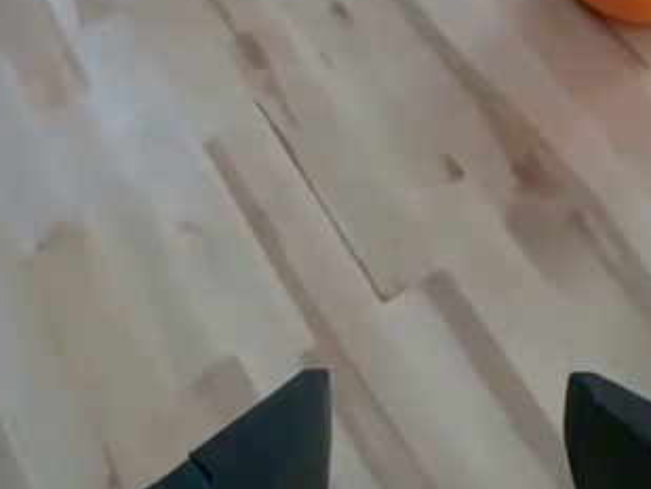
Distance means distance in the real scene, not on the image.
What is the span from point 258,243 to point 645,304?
23.4cm

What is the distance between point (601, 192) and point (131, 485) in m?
0.32

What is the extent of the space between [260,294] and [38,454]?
153mm

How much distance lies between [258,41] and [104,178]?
0.14 meters

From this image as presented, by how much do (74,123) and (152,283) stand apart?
131mm

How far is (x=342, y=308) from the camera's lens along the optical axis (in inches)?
15.96

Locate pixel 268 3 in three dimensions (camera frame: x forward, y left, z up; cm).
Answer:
(49.8, 3.8, 16.7)

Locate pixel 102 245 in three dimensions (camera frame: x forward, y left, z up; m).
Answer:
(0.443, 0.136, -0.001)

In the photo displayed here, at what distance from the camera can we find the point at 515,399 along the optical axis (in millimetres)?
371

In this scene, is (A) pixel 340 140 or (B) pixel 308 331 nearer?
(B) pixel 308 331

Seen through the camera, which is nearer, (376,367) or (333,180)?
(376,367)

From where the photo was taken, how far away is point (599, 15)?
458mm

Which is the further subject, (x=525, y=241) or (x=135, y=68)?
(x=135, y=68)

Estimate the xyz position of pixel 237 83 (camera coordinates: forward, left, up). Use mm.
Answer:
(476, 57, 107)

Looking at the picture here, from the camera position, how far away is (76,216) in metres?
0.45

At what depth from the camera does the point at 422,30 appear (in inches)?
18.61

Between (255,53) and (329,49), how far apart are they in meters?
0.05

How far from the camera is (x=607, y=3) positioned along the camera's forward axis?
0.43m

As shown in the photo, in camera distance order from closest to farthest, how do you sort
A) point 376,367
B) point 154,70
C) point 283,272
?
point 376,367 → point 283,272 → point 154,70

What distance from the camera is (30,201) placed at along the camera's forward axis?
0.46 metres

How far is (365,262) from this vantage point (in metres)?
0.41

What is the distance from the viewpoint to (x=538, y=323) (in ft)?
1.26

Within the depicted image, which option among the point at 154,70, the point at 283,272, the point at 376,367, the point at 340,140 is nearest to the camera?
the point at 376,367
